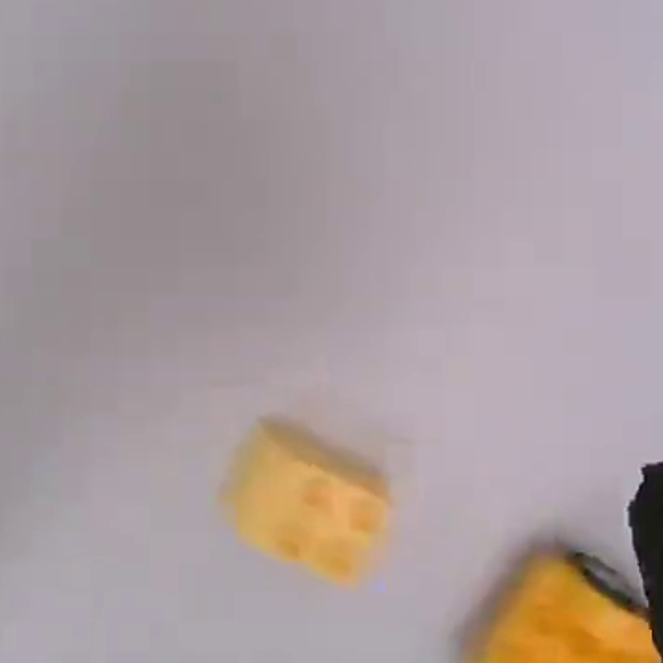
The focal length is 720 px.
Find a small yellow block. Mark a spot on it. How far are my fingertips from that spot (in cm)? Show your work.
Where the fingertips would meet: pixel (287, 506), depth ≈ 9.5 cm
Small yellow block: pixel (307, 505), depth ≈ 22.5 cm
Ahead = object depth - fingertip depth = 22.5 - 9.5 = 13.0 cm
Right of the fingertips ≈ 0.7 cm
Down from the fingertips ≈ 4.7 cm
Total distance = sqrt(ahead^2 + right^2 + down^2) = sqrt(13.0^2 + 0.7^2 + 4.7^2) = 13.8 cm
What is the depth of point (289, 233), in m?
0.240
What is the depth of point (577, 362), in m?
0.243
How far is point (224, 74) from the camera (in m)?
0.237
